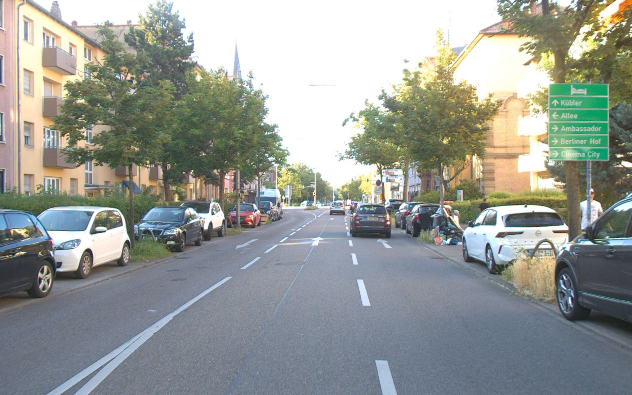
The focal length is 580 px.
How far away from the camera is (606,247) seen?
22.6 ft

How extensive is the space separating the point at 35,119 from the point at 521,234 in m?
29.3

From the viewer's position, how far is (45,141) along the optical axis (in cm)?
3427

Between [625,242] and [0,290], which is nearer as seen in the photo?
[625,242]

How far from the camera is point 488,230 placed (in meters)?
13.2

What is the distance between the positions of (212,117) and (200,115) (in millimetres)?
605

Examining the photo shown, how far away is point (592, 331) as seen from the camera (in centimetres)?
728

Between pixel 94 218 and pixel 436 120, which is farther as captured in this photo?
pixel 436 120

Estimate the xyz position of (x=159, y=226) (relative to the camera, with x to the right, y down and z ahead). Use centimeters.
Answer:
(-517, 93, 1919)

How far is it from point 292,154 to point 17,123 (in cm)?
1948

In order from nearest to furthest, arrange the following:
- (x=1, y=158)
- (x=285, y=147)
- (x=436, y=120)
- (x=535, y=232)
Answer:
(x=535, y=232)
(x=436, y=120)
(x=1, y=158)
(x=285, y=147)

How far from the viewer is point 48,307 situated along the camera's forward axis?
9360mm

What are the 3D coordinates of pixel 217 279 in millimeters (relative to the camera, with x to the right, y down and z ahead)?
(-2018, 1608, 11929)

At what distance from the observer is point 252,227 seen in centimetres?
3625

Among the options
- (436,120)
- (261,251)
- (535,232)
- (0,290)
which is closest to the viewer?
(0,290)

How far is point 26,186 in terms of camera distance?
3235 cm

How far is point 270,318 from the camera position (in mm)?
7671

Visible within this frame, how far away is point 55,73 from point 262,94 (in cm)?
1394

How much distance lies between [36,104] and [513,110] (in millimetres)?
37838

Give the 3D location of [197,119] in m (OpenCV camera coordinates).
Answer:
(-6.37, -3.98, 31.28)

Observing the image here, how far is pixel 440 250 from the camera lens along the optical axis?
1924cm

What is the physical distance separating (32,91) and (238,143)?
13.9 meters
